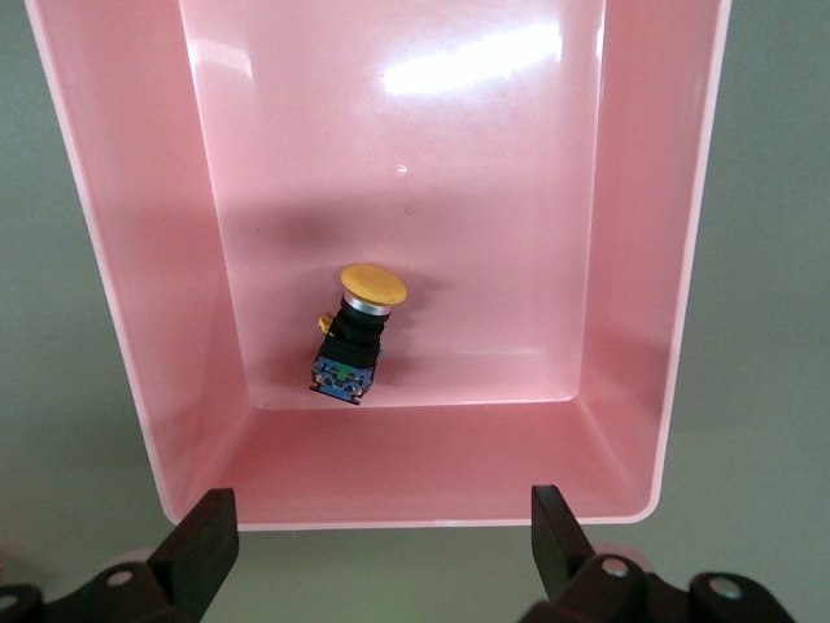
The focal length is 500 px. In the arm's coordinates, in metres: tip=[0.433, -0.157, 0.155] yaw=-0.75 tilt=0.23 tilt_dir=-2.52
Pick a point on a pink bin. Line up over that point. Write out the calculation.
Pink bin: pixel (502, 152)
Where the gripper would land: (409, 322)
Offset right in the picture ≈ 0.054 m
Offset up in the picture ≈ 0.102 m
Picture right, in the arm's axes = (cos(yaw), sin(yaw)) = (cos(-0.75), sin(-0.75)) = (0.732, -0.682)
Picture up, in the arm's axes = (-sin(yaw), cos(yaw)) = (0.682, 0.732)
Move = offset right × picture right + offset up × picture up = 0.054 × (0.732, -0.682) + 0.102 × (0.682, 0.732) = (0.109, 0.038) m
Goal = tip + move = (0.433, -0.157) + (0.109, 0.038) = (0.542, -0.119) m
Distance to move = √(0.109² + 0.038²) = 0.115 m
Lined up to begin with (within 0.02 m)? 0.115 ≥ 0.02, so no
